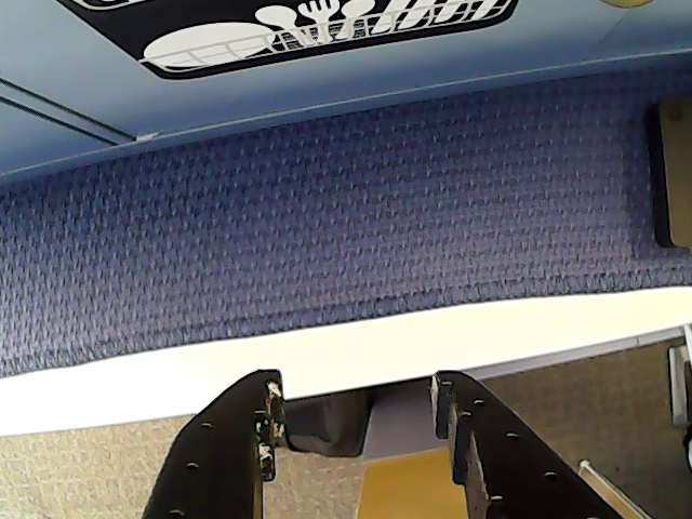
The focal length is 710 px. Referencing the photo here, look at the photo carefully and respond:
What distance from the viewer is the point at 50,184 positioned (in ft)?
1.127

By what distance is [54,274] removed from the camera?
34.8cm

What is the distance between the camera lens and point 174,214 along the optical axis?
1.124 feet

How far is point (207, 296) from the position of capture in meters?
0.346

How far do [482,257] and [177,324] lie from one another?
153 millimetres

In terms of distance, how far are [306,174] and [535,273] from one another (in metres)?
0.120

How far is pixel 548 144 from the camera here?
336mm

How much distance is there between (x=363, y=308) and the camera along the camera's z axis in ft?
1.135

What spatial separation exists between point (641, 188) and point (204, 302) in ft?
0.721

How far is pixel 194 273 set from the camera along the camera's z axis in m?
0.345

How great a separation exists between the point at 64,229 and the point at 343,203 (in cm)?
14.0

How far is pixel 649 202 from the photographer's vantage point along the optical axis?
1.110ft

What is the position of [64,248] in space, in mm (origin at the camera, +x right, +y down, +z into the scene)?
(-153, -4, 346)

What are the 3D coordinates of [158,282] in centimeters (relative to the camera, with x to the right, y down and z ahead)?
(-10.5, 1.3, 34.6)

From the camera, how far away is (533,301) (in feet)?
1.135

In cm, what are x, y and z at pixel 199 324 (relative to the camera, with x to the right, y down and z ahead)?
(-8.5, 3.4, 34.8)

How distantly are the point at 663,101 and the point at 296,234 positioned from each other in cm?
18.8

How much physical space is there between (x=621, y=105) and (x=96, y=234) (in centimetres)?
26.4
